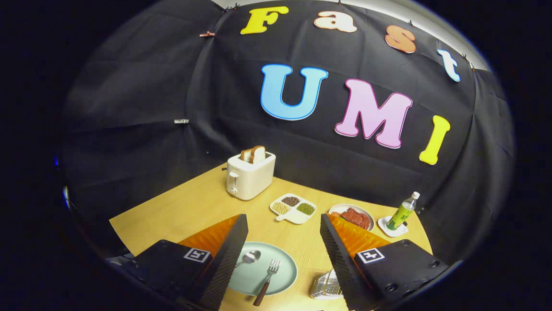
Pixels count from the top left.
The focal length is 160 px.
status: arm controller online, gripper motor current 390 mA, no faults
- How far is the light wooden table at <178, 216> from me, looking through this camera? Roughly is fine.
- About 42 cm.
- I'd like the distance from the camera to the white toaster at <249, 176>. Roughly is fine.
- Roughly 55 cm.
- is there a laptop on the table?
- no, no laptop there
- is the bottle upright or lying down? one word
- upright
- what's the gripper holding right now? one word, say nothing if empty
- nothing
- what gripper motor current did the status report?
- 390 mA
